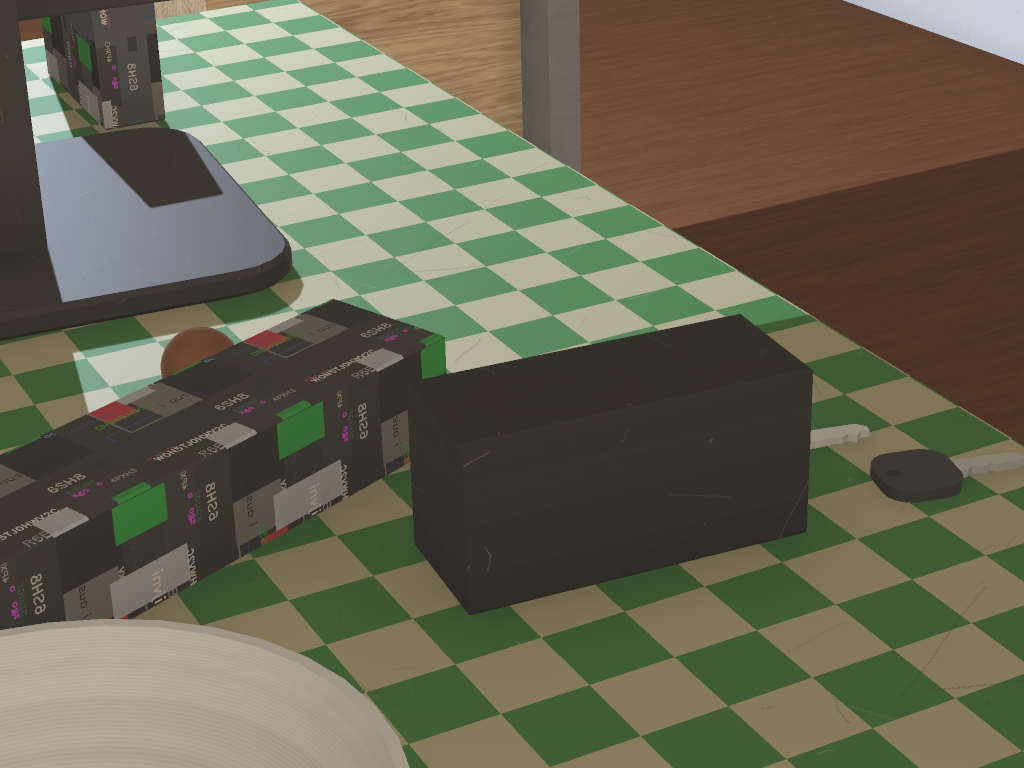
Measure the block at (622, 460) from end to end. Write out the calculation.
Physical size ≈ 11.2 cm
Edges: (412, 504), (810, 422)
Size in pixels = sqrt((810 - 412)^2 + (504 - 422)^2) = 406 px
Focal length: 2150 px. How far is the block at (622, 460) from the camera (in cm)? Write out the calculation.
Distance from the camera = focal length * physical size / size in pixels = 2150 * 11.2 / 406 = 59.3 cm
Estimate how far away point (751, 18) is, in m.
3.89
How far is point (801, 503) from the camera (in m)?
0.60
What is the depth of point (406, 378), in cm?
63.8
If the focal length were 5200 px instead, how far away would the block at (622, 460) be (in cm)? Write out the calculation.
Distance from the camera = focal length * physical size / size in pixels = 5200 * 11.2 / 406 = 143.4 cm
